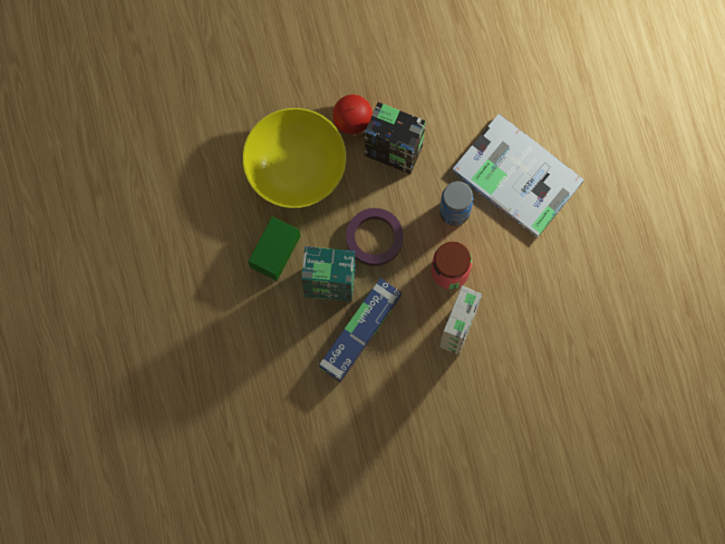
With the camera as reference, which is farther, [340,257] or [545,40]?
[545,40]

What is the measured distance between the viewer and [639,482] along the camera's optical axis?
10.756 ft

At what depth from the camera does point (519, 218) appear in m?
3.36

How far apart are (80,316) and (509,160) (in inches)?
34.39

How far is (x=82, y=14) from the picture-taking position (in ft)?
11.41

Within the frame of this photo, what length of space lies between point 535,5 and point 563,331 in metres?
0.65

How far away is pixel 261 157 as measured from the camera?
11.145 ft

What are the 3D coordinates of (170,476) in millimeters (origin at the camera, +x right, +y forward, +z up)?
(-357, 3283, -381)

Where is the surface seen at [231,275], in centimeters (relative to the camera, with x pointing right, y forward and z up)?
(-25.0, 336.4, -0.6)

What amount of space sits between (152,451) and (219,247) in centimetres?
40.9

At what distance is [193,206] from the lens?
11.133 ft

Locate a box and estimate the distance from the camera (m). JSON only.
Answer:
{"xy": [394, 138], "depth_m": 3.252}

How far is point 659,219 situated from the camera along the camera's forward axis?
3.38m

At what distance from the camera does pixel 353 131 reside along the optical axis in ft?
11.09

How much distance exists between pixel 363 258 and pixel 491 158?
0.32 m

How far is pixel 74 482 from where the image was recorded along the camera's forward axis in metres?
3.28
